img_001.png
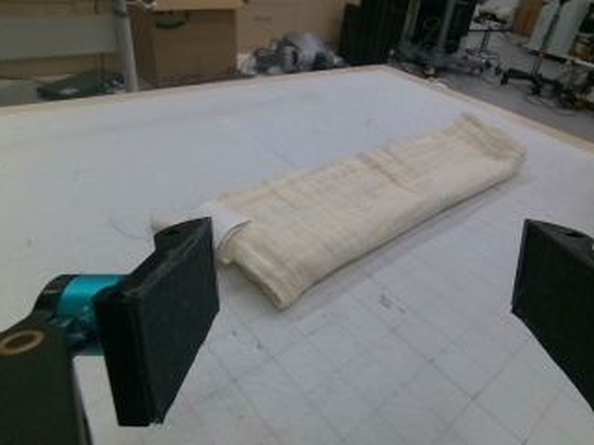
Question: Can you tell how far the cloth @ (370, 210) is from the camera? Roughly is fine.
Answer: Depth: 258 mm.

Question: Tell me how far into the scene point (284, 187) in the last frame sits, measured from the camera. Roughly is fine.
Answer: 267 mm.

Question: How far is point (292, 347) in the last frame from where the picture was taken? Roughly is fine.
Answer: About 192 mm from the camera.

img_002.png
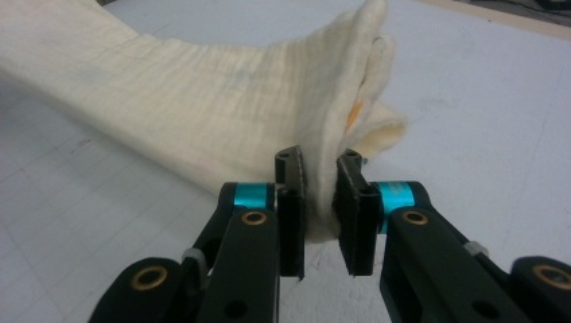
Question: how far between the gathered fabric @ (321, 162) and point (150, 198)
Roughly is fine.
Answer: Straight line: 129 mm.

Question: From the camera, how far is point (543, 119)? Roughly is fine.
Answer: About 208 mm from the camera.

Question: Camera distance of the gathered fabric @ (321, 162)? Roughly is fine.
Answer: 98 mm, roughly.

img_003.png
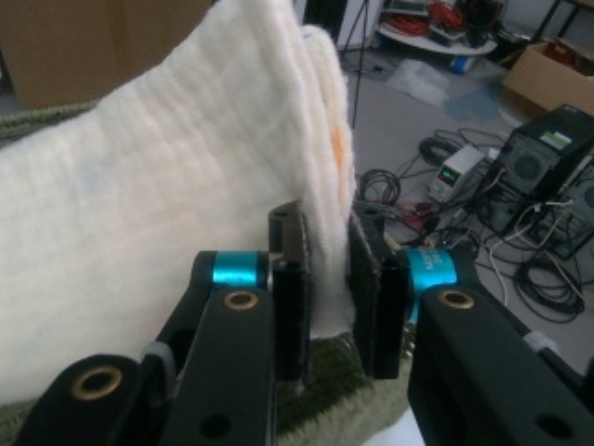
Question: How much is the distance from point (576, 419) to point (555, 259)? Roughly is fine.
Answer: Best guess: 1633 mm.

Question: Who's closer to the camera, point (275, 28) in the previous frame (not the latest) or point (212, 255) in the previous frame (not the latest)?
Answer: Point (212, 255) in the previous frame (not the latest) is nearer the lens.

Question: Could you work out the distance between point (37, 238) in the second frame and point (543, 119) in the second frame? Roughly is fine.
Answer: Approximately 339 mm.

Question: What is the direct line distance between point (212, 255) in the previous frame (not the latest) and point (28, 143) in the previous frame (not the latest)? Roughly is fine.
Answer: That's roughly 231 mm.

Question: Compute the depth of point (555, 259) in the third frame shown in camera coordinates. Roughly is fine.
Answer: It's roughly 1428 mm from the lens.

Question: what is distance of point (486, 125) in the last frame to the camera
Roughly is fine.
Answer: I'd estimate 2079 mm.

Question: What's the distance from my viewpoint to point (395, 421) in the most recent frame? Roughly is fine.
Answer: Approximately 277 mm.

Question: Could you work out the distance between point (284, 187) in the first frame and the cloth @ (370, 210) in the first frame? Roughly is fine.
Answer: They're about 58 mm apart.

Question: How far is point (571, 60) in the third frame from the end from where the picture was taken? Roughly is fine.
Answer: Depth: 3357 mm.

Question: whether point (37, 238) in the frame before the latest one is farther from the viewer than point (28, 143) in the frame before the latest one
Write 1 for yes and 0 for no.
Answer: 0

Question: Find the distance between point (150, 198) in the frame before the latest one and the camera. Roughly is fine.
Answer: About 181 mm.

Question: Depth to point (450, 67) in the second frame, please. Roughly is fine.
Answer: 249 mm, roughly.

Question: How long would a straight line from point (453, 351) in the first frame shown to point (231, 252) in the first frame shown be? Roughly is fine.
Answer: Somewhere around 126 mm.

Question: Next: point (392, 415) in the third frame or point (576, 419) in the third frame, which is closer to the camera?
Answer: Point (576, 419) in the third frame.

